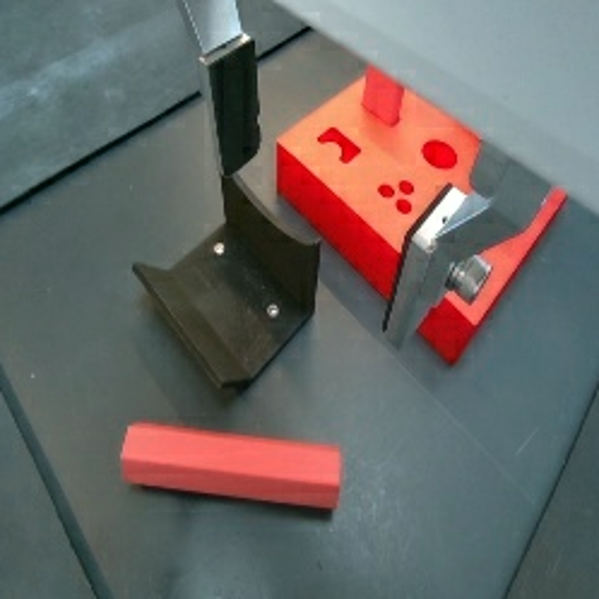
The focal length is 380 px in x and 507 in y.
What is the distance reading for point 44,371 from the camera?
308mm

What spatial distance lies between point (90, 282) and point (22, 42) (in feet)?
0.72

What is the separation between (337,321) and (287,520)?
13.7cm

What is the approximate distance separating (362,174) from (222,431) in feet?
0.71

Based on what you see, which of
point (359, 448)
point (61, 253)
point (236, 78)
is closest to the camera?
point (236, 78)

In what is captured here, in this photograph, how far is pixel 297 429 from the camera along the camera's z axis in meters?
0.30

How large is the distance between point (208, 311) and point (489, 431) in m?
0.25

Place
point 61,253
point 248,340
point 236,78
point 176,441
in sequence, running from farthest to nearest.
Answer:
point 61,253 → point 248,340 → point 176,441 → point 236,78

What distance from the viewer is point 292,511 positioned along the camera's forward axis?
0.883ft

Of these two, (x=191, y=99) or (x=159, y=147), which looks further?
(x=191, y=99)

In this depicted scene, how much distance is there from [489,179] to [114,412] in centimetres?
29.5

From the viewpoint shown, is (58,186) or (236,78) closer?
(236,78)

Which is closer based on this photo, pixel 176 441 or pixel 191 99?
pixel 176 441

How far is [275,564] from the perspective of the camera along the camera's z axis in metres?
0.25

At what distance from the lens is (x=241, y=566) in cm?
25.2

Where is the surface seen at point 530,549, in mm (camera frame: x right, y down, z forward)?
(158, 129, 257)

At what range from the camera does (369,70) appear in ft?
1.28

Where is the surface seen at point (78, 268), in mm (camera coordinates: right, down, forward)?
(-214, -23, 358)

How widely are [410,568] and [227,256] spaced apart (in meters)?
0.25

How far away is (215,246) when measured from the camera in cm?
36.1

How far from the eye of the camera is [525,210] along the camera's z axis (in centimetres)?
8.8

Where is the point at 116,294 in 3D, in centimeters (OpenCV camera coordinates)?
(-17.0, -0.3, 34.6)

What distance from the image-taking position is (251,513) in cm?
26.7
